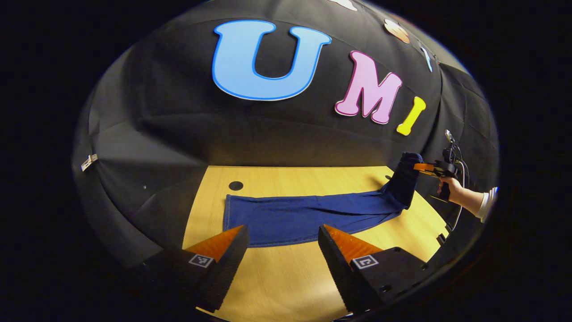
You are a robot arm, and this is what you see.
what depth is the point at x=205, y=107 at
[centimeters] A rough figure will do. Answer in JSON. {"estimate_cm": 34}
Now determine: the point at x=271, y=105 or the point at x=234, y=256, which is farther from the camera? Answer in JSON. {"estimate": "point at x=271, y=105"}
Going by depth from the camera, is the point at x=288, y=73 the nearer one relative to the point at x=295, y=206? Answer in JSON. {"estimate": true}
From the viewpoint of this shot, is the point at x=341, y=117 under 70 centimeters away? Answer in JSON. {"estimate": true}
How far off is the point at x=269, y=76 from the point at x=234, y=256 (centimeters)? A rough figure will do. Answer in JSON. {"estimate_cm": 41}
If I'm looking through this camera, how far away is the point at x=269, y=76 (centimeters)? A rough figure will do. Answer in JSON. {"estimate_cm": 31}
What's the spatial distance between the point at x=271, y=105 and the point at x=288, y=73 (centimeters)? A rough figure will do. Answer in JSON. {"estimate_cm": 12}
